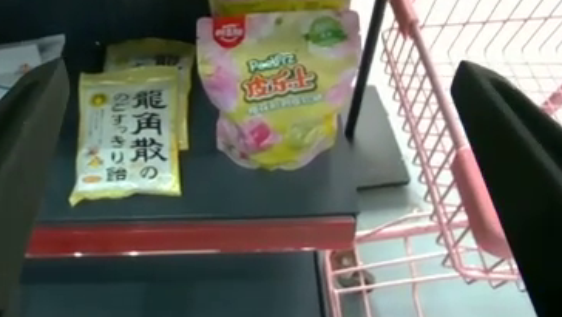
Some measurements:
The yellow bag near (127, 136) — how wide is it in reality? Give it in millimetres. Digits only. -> 126
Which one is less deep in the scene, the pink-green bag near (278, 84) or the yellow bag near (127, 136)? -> pink-green bag
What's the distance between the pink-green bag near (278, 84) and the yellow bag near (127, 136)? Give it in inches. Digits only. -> 8.1
